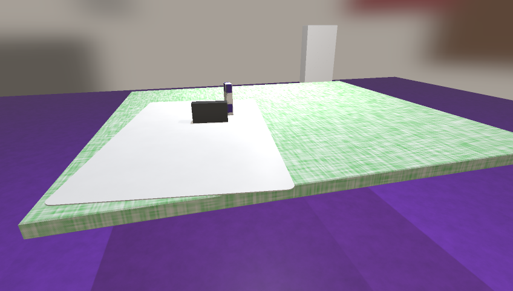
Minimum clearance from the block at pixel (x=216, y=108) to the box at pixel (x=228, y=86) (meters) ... 0.041
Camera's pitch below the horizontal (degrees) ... 22
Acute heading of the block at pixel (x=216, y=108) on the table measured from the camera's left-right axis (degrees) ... 6
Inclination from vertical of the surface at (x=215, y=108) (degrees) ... 0
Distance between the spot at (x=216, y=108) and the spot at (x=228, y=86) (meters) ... 0.093
